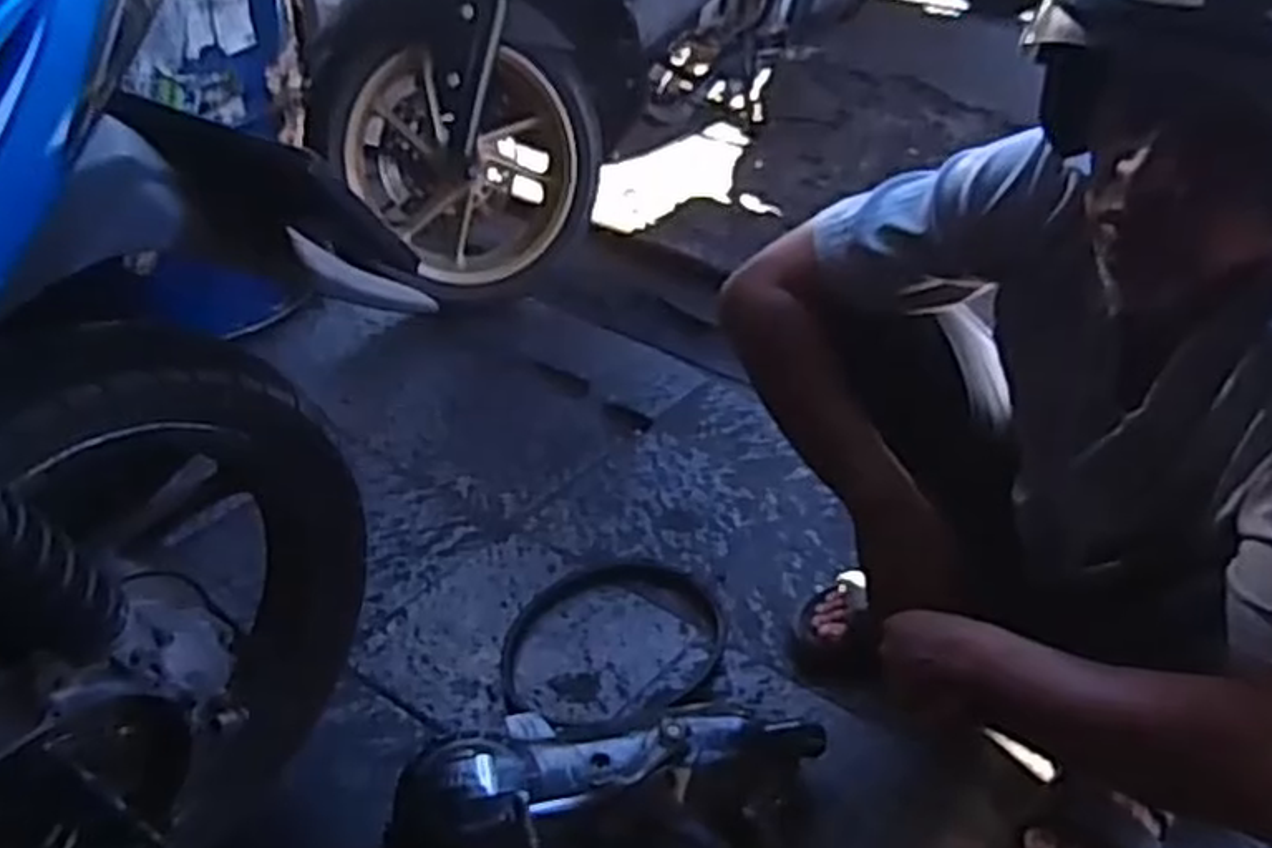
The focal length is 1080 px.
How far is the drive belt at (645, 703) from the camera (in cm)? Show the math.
Edge pixels: (501, 644), (727, 644)
Actual span ≈ 25.3 cm
Apparent span = 727 − 501 = 226 px
Depth = focal length × actual span ÷ apparent span = 1080 × 25.3 ÷ 226 = 120.9 cm
